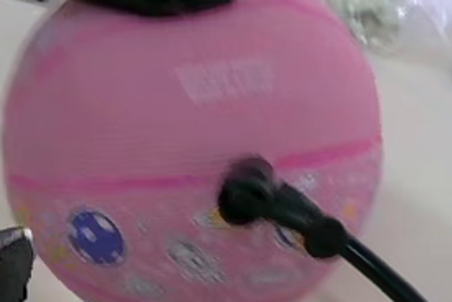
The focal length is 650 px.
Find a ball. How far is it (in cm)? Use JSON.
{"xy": [131, 113], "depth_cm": 24.3}
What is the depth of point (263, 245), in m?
0.258
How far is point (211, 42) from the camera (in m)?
0.250
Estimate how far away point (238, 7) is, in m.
0.255
